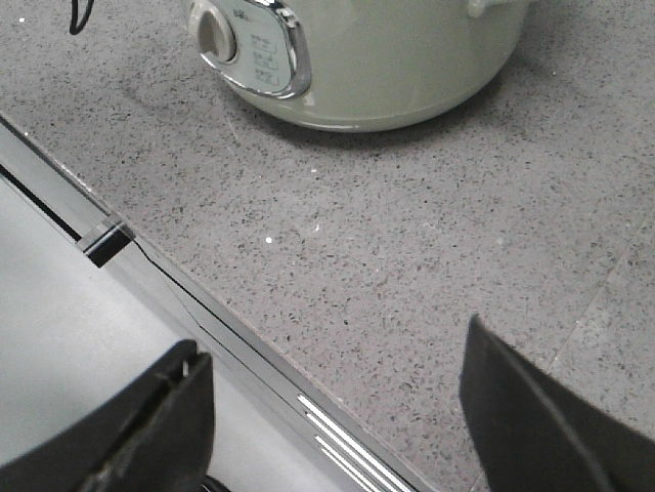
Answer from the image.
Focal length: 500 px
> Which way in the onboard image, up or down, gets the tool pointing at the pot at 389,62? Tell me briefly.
Looks like up.
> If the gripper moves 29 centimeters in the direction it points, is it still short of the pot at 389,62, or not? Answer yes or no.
no
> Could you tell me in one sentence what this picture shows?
A pale green pot-like appliance with a knob and a control panel sits on a speckled grey surface with a metallic edge, seen past two dark shapes in the foreground.
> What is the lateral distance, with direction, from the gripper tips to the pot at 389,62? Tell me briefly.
My estimate is 3.3 centimeters to the right.
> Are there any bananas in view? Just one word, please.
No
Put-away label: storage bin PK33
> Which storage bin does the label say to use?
The label says to use storage bin PK33.
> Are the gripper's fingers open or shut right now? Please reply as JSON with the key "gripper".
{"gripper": "open"}
